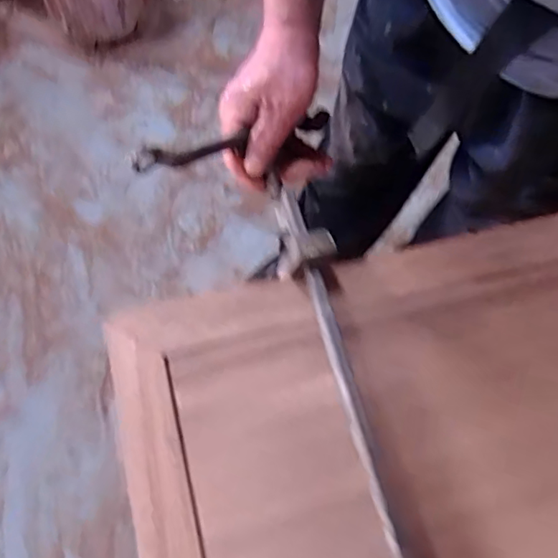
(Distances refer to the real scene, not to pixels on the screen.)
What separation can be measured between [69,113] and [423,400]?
1.19 meters

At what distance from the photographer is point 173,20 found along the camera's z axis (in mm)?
1407

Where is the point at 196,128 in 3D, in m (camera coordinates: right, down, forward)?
(-0.199, -0.364, 1.310)

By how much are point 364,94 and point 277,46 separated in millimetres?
271

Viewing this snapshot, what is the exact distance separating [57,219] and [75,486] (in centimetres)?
55.0

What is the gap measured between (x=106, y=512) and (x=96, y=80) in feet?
3.15

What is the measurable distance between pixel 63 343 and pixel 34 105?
0.60m

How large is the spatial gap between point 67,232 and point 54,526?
1.881 ft

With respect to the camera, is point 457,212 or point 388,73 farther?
point 457,212

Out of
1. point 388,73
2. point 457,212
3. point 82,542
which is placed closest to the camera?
point 388,73

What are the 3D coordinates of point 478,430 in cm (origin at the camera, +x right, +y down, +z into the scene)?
(12.7, 9.6, 37.7)

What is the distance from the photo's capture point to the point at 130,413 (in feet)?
1.17

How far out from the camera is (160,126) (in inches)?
50.83

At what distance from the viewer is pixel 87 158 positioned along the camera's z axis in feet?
4.11

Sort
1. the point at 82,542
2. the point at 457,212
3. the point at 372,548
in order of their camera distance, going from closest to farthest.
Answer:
the point at 372,548 < the point at 457,212 < the point at 82,542

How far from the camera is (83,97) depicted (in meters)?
1.29

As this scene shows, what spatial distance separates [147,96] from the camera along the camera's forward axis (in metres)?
1.30

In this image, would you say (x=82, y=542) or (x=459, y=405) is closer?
(x=459, y=405)

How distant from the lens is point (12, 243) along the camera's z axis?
1.16m

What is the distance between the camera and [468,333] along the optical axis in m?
0.40

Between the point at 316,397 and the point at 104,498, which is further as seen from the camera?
the point at 104,498

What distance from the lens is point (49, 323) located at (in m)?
1.11

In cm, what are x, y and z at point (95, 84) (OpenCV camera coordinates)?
(-45.1, -47.6, 130.5)
